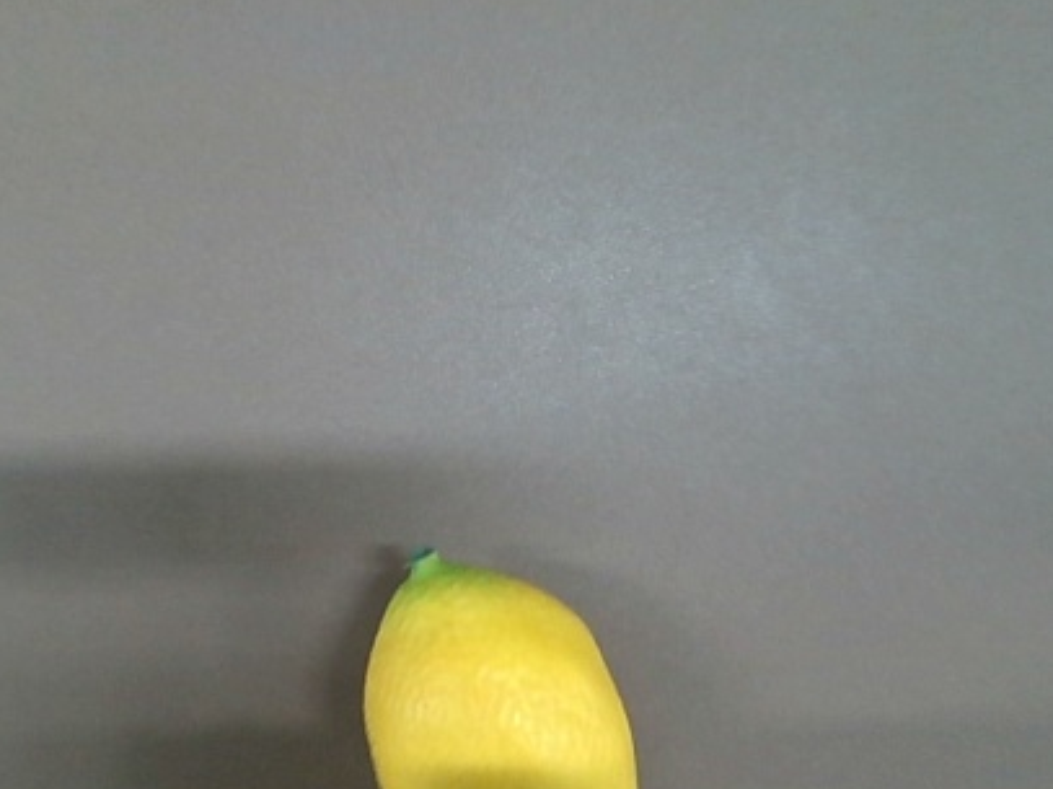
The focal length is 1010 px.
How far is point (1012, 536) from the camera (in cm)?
25.8
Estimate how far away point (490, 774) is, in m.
0.210
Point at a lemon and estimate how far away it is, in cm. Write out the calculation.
Pixel: (495, 715)
Edges: (368, 733), (629, 733)
Size in pixels = 629 - 368 = 261 px
True size ≈ 5.8 cm
Distance = focal length · true size / size in pixels = 1010 · 5.8 / 261 = 22.4 cm
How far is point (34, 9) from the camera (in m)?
0.237
